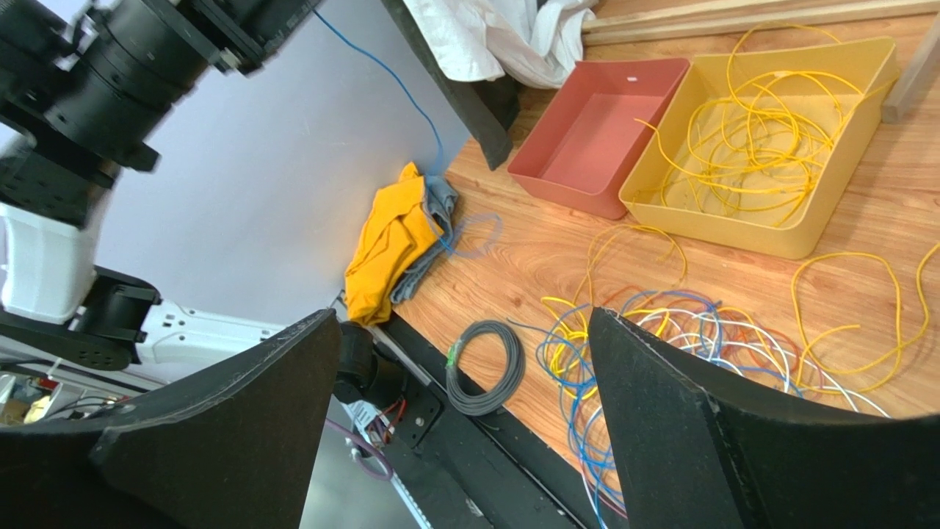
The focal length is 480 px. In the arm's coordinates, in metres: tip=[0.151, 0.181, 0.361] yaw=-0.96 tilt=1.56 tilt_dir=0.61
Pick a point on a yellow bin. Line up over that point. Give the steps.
Yellow bin: at (768, 236)
Where the gripper would land: (743, 510)
Offset right in the image: about 0.101 m
Offset up in the image: about 0.195 m
Image right, in the arm's axes = (cos(yaw), sin(yaw)) = (cos(-0.96), sin(-0.96)) = (0.574, -0.819)
Image up, in the arm's axes = (-sin(yaw), cos(yaw)) = (0.819, 0.574)
Move = offset right * image right + offset up * image up = 0.101 * (0.574, -0.819) + 0.195 * (0.819, 0.574) = (0.218, 0.029) m
Target = tip + move = (0.151, 0.181) + (0.218, 0.029) = (0.369, 0.210) m
Distance to move = sqrt(0.218^2 + 0.029^2) = 0.220 m
Lined up already (within 0.02 m)? 0.220 >= 0.02, so no
